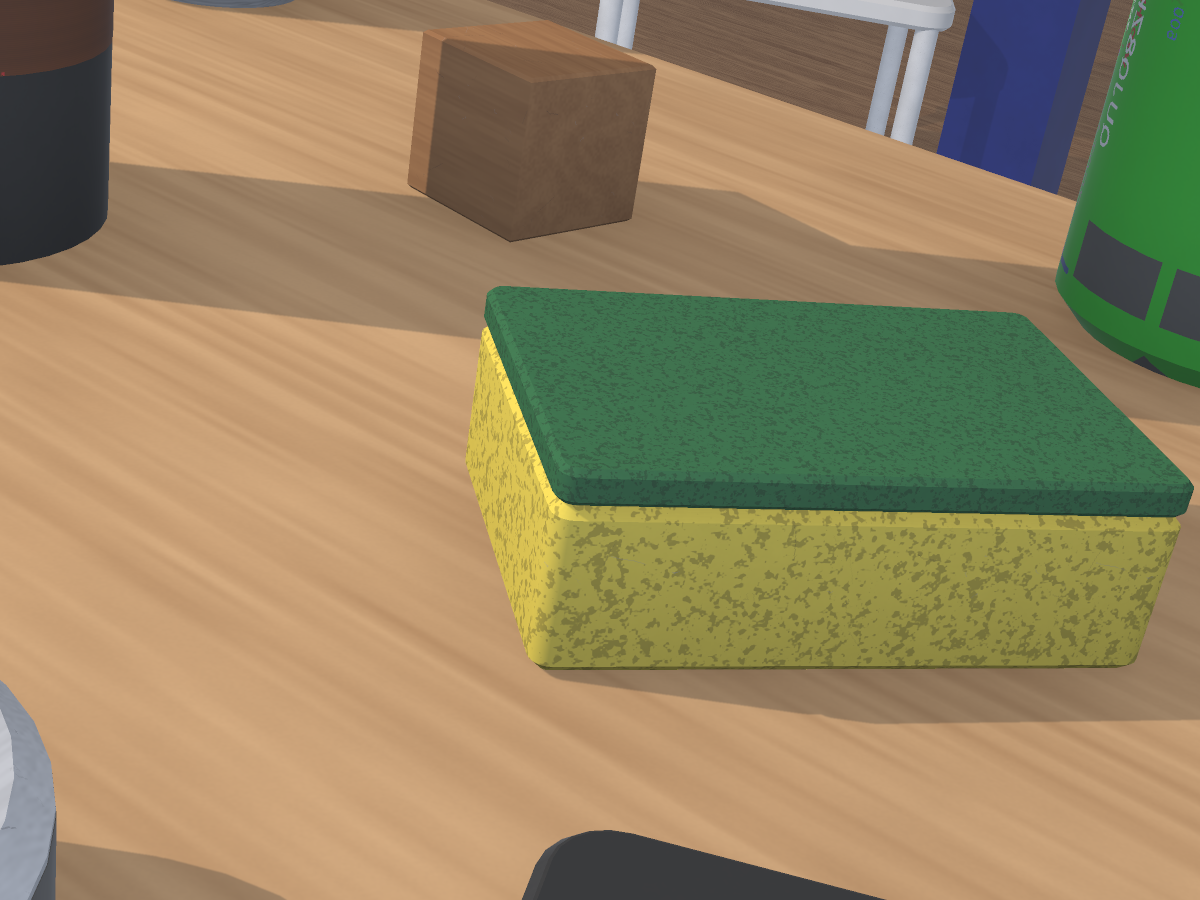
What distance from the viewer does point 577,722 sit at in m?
0.263

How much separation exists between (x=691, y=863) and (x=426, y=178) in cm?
25.4

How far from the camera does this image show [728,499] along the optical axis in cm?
26.3

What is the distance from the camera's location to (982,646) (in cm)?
28.7

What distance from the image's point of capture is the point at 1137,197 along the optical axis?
404 millimetres

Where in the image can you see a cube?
(529, 127)

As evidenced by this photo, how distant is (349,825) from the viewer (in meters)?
0.236

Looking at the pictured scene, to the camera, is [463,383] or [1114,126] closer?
[463,383]

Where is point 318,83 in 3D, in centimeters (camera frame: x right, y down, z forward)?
(-8.0, -10.4, 51.6)

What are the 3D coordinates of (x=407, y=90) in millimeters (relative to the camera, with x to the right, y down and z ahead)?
(-55, -103, 523)

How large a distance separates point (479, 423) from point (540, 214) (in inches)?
5.04

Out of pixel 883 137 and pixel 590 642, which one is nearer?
pixel 590 642

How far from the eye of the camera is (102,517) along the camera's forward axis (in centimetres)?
29.3

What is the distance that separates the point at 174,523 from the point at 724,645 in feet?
0.300

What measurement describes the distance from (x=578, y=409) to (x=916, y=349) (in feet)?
0.235

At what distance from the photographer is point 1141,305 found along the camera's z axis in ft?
1.338

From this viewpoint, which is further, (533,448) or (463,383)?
(463,383)

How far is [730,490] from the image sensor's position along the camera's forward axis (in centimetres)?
26.3
